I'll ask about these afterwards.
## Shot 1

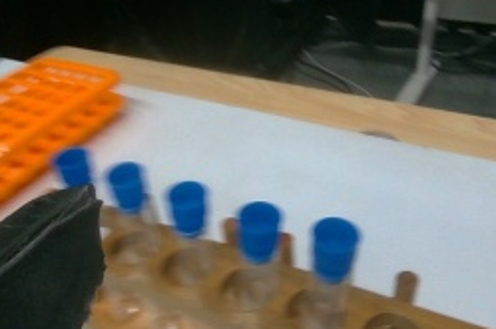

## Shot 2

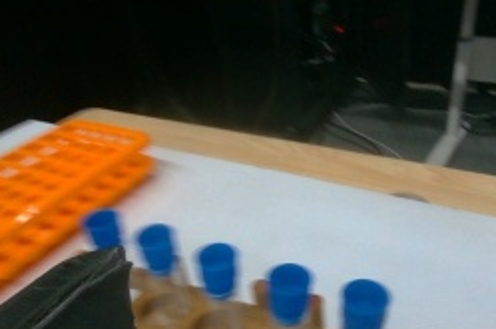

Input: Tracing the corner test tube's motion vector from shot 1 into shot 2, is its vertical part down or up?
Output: down
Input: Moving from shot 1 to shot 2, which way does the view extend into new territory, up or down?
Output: up
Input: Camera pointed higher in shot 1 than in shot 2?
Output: no
